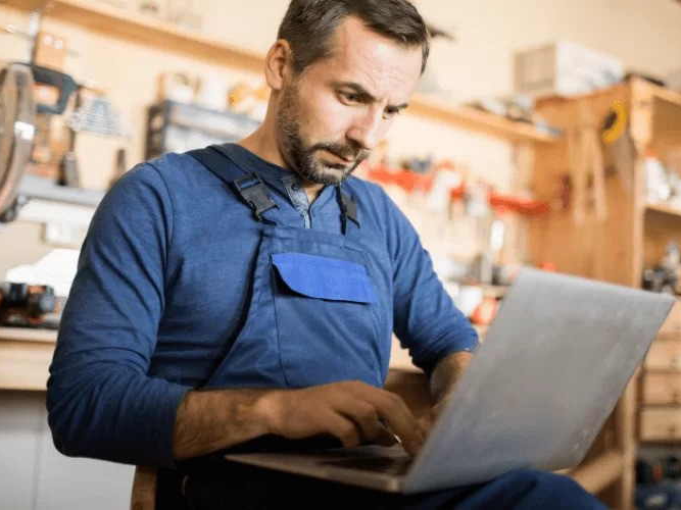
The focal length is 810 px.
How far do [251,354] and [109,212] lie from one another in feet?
0.88

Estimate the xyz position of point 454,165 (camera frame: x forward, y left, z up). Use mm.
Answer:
(3241, -461, 360)

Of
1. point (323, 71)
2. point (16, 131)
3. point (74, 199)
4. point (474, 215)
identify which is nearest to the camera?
point (323, 71)

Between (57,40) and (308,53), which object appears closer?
(308,53)

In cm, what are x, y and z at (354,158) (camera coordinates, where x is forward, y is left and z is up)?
(126, -2, 15)

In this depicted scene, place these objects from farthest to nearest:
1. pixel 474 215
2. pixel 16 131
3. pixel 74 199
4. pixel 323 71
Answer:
pixel 474 215 > pixel 74 199 > pixel 16 131 > pixel 323 71

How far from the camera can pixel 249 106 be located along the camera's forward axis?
2.61 meters

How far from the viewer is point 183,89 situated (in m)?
2.51

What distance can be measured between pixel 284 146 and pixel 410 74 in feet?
0.75

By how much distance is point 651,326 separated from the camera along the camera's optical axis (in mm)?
1002

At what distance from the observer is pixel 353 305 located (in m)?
1.23

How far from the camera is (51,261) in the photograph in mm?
2172

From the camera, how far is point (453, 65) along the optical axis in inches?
136

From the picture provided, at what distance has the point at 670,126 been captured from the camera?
382 cm

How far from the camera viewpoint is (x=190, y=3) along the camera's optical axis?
2667 mm

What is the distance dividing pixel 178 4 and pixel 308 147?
161cm

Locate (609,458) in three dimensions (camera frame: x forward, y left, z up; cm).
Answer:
(303, -102, -78)

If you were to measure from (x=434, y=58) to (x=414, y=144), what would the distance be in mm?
409

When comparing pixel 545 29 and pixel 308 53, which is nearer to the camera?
pixel 308 53

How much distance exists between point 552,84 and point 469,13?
0.48 metres

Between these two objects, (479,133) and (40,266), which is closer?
(40,266)

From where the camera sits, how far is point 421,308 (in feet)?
4.74

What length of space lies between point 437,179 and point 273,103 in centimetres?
190
